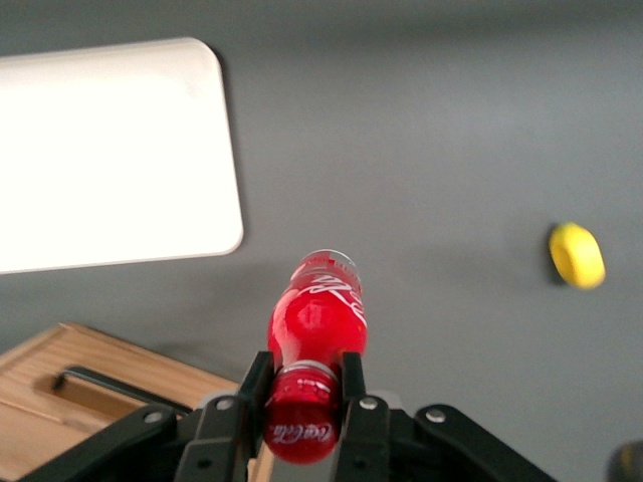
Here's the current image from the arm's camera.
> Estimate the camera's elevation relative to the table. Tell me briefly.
The camera is at 51.8 centimetres.
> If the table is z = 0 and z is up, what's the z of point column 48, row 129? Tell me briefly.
Its height is 0.0 centimetres.
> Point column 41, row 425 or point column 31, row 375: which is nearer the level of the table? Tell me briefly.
It's point column 31, row 375.
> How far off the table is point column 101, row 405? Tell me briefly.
It's 12.2 centimetres up.
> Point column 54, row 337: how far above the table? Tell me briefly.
It's 3.1 centimetres up.
